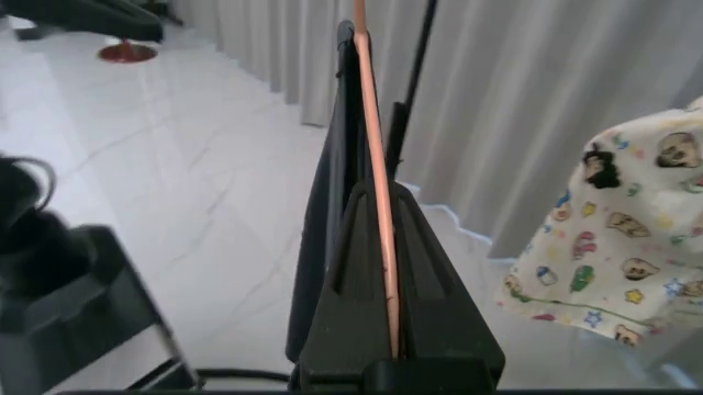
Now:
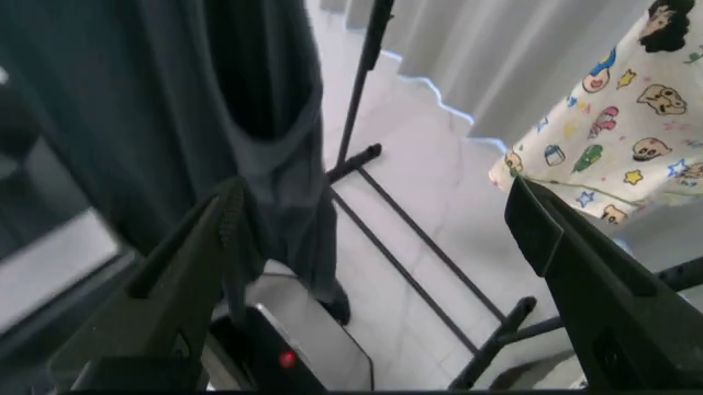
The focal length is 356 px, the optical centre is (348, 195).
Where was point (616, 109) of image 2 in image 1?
[591, 233]
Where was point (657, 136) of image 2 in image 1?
[639, 257]
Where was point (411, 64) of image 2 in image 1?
[428, 193]
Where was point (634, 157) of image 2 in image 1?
[627, 276]
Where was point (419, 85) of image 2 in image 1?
[437, 211]
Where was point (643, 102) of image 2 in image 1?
[612, 227]
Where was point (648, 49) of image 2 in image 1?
[597, 186]
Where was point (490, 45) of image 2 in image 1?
[497, 176]
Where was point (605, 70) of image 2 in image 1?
[566, 203]
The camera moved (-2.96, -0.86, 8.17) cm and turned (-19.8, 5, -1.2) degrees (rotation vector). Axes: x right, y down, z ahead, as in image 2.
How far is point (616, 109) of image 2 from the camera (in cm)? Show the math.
Same point in image 1: (591, 233)
Lens distortion: small
With the camera's turn undone = (591, 233) rotated by (19.8, -5, 1.2) degrees = (553, 114)
Disparity in x = 553 - 616 = -63 px
Pixels from centre = 553 - 348 = 205 px
Depth = (focal length * move right - pixels from centre * move ahead) / disparity = (356 * (-2.96) - 205 * 8.17) / (-63) = (-1053.76 - 1674.85) / (-63) = -2728.61 / (-63) = 43.3 cm
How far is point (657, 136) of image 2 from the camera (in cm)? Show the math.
Same point in image 1: (639, 257)
Lens distortion: small
With the camera's turn undone = (639, 257) rotated by (19.8, -5, 1.2) degrees = (590, 138)
Disparity in x = 590 - 657 = -67 px
Pixels from centre = 590 - 348 = 242 px
Depth = (focal length * move right - pixels from centre * move ahead) / disparity = (356 * (-2.96) - 242 * 8.17) / (-67) = (-1053.76 - 1977.14) / (-67) = -3030.9 / (-67) = 45.2 cm
